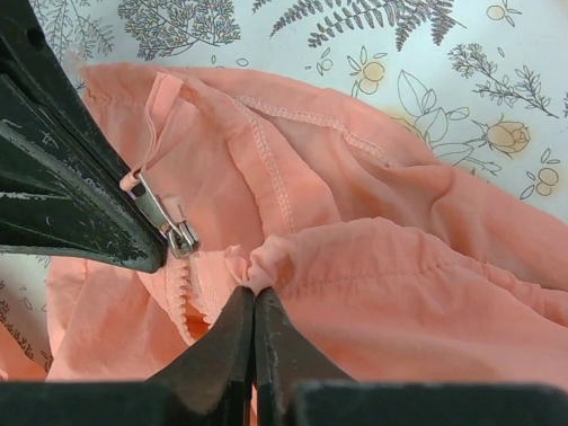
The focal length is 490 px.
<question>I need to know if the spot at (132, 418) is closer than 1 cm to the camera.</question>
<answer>No</answer>
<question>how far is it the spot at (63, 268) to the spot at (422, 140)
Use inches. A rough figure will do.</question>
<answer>About 7 in</answer>
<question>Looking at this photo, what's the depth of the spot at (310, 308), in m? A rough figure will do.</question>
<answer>About 0.17 m</answer>
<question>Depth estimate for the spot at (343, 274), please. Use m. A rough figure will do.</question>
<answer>About 0.18 m</answer>
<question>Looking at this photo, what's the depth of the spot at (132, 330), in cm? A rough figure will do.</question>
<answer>About 21 cm</answer>
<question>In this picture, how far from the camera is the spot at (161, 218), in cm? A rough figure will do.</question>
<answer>About 16 cm</answer>
